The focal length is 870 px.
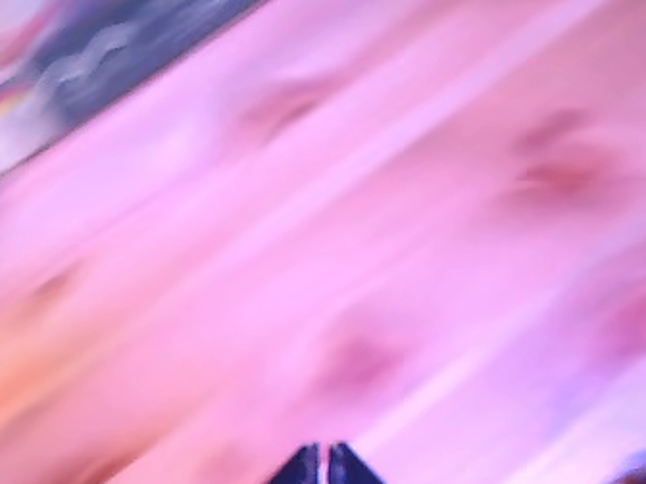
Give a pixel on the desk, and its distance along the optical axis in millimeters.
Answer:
(473, 196), 389 millimeters

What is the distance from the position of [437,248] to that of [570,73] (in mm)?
120

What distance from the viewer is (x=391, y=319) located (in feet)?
1.171

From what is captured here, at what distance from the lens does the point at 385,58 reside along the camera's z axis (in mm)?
442

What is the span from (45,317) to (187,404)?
0.078 metres

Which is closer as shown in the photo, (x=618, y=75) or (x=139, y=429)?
(x=139, y=429)

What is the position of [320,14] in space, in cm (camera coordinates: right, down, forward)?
(-0.2, -11.9, 46.3)

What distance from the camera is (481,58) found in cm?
43.7

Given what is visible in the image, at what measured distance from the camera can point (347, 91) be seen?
432 millimetres

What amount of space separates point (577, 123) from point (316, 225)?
0.429 ft

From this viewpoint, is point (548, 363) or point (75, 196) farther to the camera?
point (75, 196)

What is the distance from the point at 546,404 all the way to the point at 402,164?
131 mm

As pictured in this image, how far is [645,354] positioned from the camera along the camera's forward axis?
13.39 inches

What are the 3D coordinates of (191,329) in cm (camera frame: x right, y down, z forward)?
(-5.5, 3.7, 36.2)

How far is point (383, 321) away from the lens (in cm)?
35.7

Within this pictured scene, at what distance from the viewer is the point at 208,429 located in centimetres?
33.5

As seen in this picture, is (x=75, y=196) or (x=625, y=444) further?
(x=75, y=196)

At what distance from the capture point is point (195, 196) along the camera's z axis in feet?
1.316
